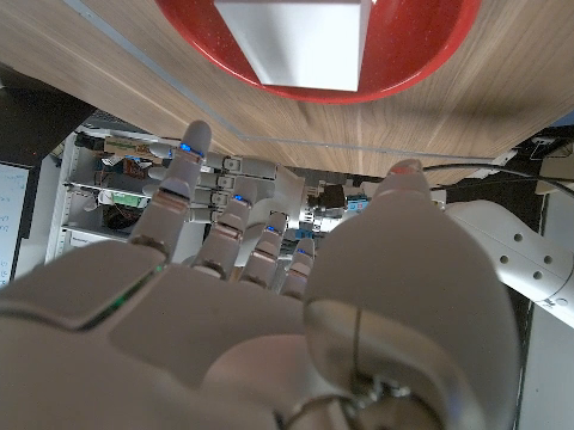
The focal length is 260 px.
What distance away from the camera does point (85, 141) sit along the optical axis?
6.129 feet

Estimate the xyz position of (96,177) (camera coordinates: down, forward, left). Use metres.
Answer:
(-0.249, 2.003, 1.376)

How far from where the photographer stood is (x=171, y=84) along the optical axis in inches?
14.74

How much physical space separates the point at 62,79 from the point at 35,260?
2.00 metres

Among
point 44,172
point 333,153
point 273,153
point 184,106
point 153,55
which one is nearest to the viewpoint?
point 153,55

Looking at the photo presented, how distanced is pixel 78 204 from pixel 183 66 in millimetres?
2122

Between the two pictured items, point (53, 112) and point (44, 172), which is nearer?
point (53, 112)

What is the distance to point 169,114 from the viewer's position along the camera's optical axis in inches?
19.66

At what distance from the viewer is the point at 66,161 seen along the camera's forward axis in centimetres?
188.3

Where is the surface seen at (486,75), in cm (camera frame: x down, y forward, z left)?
(-11.5, 23.1, -17.8)

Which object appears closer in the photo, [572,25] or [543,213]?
[572,25]

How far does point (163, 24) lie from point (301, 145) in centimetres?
30.9

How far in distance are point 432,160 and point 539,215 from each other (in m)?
1.60

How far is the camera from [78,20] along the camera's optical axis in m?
0.28

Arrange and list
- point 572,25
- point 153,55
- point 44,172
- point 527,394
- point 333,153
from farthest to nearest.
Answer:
point 44,172 > point 527,394 > point 333,153 > point 153,55 > point 572,25

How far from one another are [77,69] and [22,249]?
6.572 ft

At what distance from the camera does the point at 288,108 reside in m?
0.38

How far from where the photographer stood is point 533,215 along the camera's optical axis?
4.946 feet

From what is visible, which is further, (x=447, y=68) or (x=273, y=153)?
(x=273, y=153)

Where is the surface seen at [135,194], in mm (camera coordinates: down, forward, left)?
(-122, 1759, 966)

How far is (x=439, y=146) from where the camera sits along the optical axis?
1.337ft

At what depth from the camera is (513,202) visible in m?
1.53

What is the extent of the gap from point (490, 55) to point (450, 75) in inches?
1.38
